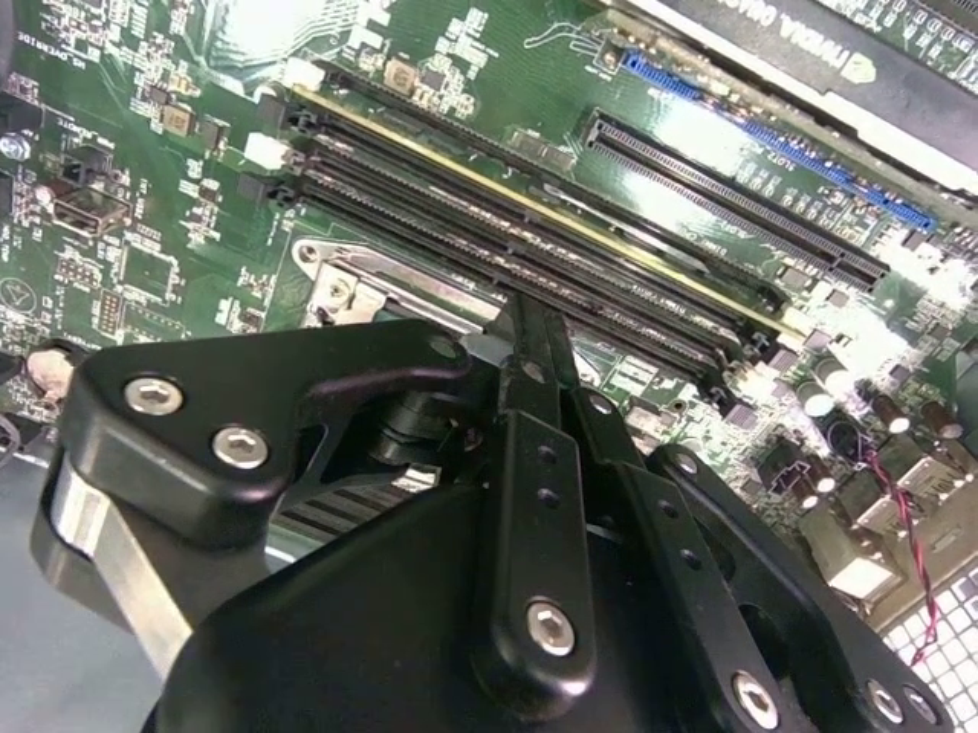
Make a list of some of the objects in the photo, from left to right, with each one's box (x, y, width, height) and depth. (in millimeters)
green motherboard: [0, 0, 978, 525]; 183 mm
red and black wire: [863, 449, 77, 217]; 194 mm

